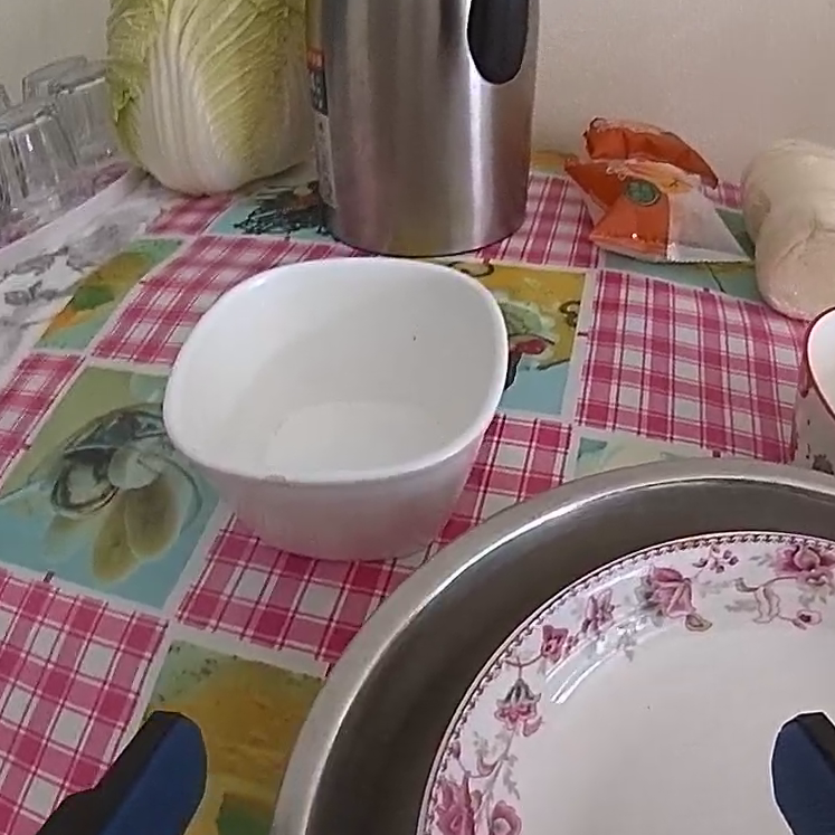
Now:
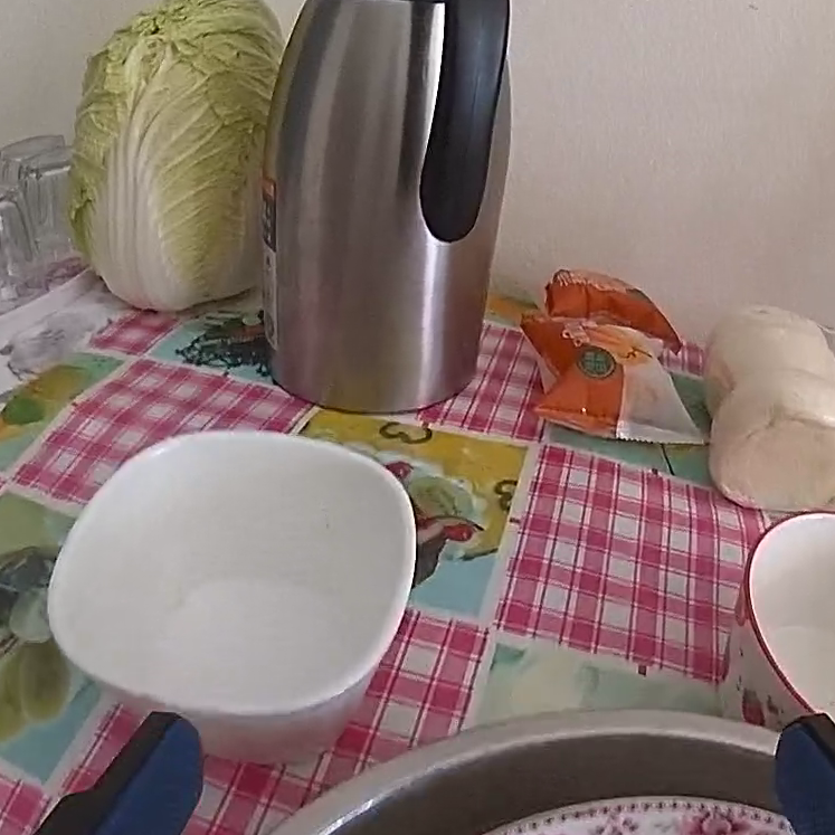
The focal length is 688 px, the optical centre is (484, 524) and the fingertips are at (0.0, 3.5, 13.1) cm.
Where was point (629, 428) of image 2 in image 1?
[679, 251]
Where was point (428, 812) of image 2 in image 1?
[543, 555]
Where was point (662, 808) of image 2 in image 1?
[757, 541]
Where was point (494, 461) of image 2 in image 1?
[555, 286]
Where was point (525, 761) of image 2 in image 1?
[628, 506]
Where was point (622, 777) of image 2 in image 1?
[717, 516]
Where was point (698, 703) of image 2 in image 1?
[774, 463]
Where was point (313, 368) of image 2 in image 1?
[374, 218]
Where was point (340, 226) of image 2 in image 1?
[388, 86]
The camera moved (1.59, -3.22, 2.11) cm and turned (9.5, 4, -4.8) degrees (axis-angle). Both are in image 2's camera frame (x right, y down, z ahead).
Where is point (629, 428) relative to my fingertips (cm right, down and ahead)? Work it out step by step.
In image 1: (679, 251)
Lens distortion: too large to triangulate
Depth by eye ≈ 34.8 cm
Right of the camera ≈ 7.5 cm
Down from the camera ≈ -5.0 cm
From the fingertips = (right, down, depth) − fingertips = (7.5, -5.0, 34.8) − (0.0, 3.5, 13.1) = (7.5, -8.5, 21.7) cm
Between the fingers? no
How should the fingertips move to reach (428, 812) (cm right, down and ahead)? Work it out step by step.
In image 1: (543, 555)
Lens distortion: too large to triangulate
Depth by eye ≈ 15.5 cm
Right of the camera ≈ -1.4 cm
Down from the camera ≈ 6.9 cm
From the fingertips = (right, down, depth) − fingertips = (-1.4, 6.9, 15.5) − (0.0, 3.5, 13.1) = (-1.4, 3.4, 2.4) cm
Between the fingers? no
